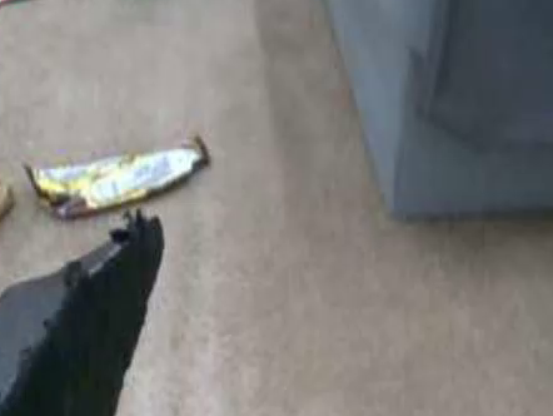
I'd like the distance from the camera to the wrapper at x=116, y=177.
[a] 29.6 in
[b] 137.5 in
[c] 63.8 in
[a] 29.6 in
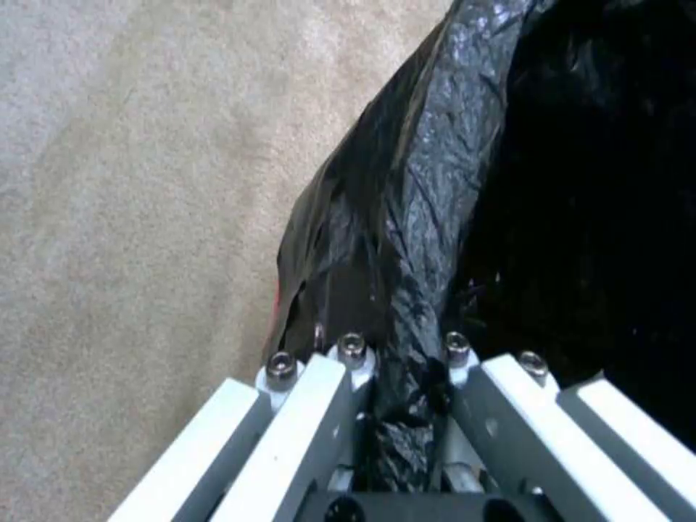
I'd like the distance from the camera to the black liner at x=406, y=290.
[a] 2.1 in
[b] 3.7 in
[b] 3.7 in
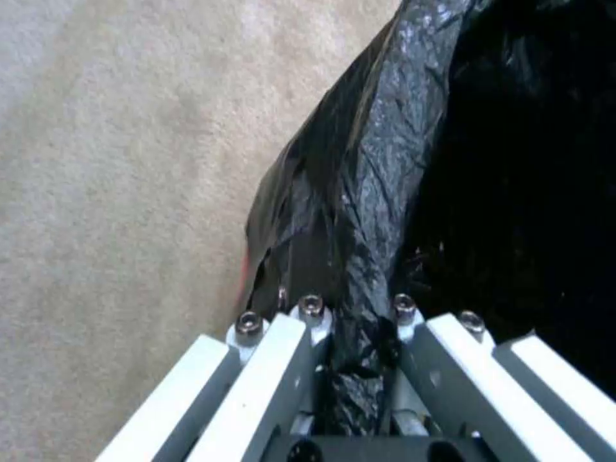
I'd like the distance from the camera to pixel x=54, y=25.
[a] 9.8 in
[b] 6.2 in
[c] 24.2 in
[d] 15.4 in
[d] 15.4 in
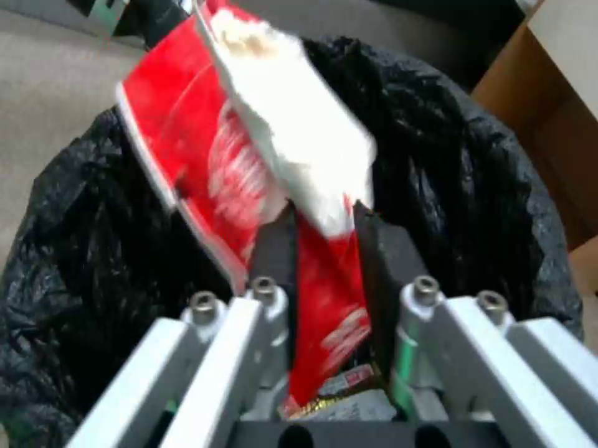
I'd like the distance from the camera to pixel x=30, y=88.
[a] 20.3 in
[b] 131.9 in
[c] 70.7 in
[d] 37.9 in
[a] 20.3 in
